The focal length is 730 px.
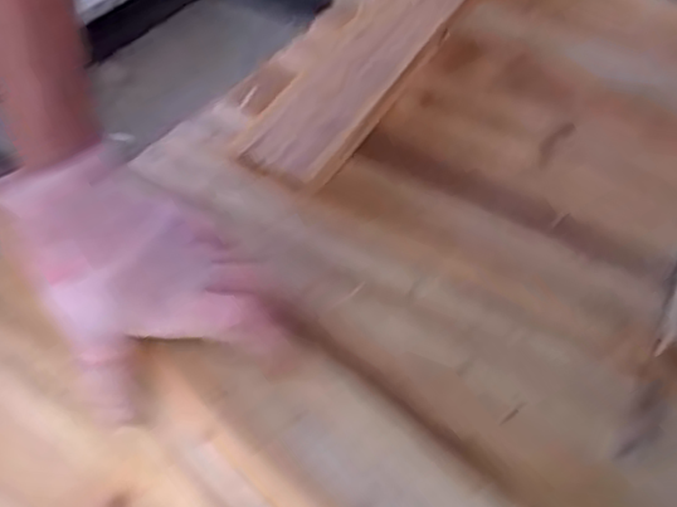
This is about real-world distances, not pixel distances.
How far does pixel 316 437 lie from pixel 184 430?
0.253 ft

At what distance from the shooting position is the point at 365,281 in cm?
51.0

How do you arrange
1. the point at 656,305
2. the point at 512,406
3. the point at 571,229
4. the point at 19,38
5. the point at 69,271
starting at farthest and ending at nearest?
the point at 571,229 → the point at 656,305 → the point at 512,406 → the point at 69,271 → the point at 19,38

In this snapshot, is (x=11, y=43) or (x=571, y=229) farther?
(x=571, y=229)

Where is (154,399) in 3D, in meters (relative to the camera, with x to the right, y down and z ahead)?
(-0.102, 0.081, 0.412)

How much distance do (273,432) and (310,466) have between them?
1.08 inches

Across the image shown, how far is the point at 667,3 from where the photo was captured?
0.770 m

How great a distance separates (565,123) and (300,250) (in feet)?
0.826

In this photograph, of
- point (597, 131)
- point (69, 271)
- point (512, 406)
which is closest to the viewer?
point (69, 271)

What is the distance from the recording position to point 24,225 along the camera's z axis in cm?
38.2

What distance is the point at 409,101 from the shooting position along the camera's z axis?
2.156 feet

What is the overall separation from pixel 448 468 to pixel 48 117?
0.885ft

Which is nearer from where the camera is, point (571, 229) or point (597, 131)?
point (571, 229)

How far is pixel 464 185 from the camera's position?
58.7cm

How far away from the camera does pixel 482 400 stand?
0.452 meters

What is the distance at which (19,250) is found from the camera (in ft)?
1.294

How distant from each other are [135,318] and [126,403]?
2.35 inches

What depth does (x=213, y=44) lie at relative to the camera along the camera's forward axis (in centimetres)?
120.7

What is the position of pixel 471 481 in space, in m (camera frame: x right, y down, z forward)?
(0.070, 0.120, 0.383)

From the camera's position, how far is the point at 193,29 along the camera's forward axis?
1218mm

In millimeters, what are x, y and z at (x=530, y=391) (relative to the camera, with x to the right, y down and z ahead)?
(120, 86, 452)

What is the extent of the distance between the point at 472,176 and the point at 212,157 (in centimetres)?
21.0

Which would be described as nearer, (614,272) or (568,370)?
(568,370)
